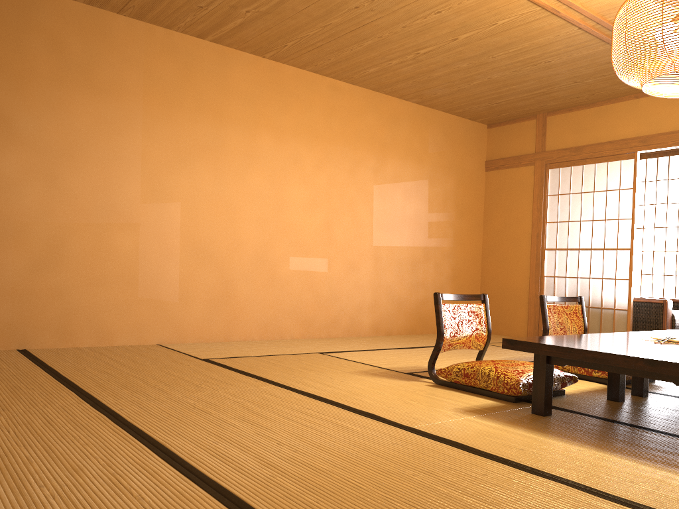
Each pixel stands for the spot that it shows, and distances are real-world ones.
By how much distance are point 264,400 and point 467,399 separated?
1061 millimetres

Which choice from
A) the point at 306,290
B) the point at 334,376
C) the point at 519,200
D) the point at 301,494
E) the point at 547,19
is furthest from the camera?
the point at 519,200

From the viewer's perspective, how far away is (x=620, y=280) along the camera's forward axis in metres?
8.95

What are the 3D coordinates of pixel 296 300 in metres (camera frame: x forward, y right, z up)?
(5.46, -0.40, -0.32)

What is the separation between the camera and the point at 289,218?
17.7 feet

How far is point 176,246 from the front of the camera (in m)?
4.73

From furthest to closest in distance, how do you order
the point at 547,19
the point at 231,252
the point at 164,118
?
the point at 231,252, the point at 164,118, the point at 547,19

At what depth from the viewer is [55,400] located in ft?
8.66

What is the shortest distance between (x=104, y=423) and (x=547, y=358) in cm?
198

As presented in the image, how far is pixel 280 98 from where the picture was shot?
5.30 meters

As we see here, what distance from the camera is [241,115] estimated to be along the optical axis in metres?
5.07

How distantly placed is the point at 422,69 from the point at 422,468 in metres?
4.18

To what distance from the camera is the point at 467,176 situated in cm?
689

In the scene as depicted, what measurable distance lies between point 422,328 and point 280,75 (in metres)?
3.05

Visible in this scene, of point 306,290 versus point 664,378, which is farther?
point 306,290

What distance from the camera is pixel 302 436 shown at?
7.41 ft

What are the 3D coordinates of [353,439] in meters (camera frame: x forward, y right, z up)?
(2.25, 0.05, -0.66)

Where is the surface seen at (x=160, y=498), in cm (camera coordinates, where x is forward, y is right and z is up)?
(160, -49, -63)

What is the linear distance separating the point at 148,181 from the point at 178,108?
0.65 meters

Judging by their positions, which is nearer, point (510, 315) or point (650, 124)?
point (650, 124)

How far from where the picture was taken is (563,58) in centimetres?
488

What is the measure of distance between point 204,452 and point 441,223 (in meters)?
5.03

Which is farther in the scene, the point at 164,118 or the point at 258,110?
the point at 258,110
